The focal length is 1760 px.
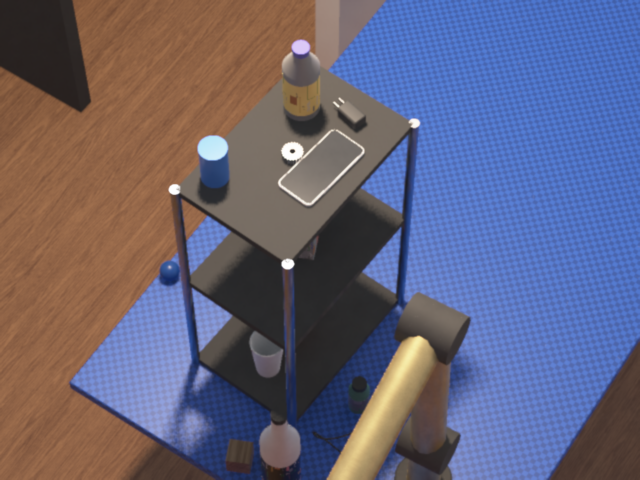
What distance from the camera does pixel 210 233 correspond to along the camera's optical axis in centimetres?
375.1

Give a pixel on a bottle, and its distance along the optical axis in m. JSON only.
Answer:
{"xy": [301, 83], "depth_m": 3.032}

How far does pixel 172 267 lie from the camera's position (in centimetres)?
365.9

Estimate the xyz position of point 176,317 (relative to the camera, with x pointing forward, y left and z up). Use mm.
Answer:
(3644, 296, -160)

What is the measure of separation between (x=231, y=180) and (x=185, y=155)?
1.582 m

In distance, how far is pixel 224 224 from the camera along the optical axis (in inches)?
118.97

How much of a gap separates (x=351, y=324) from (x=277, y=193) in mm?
640

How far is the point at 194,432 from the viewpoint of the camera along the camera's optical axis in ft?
11.506

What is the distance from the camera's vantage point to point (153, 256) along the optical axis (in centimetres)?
446.3

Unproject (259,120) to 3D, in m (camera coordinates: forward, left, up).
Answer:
(3.127, 0.107, 0.212)

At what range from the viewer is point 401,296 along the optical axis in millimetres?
3633

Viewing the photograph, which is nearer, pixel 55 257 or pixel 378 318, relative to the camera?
pixel 378 318

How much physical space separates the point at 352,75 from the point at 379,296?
1.919 ft

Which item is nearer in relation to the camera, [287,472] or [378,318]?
[287,472]

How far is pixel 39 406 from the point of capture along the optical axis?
4.241 metres

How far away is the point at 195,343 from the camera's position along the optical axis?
138.22 inches

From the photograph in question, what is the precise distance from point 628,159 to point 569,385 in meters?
0.577

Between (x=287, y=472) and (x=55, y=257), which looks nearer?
(x=287, y=472)
